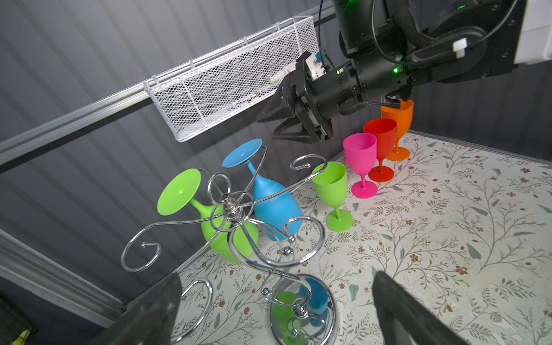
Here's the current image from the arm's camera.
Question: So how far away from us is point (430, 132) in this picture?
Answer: 75.9 cm.

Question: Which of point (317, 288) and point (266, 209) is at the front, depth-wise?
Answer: Point (266, 209).

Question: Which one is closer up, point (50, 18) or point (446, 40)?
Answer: Point (446, 40).

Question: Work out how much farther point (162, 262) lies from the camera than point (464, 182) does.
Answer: 11.0 cm.

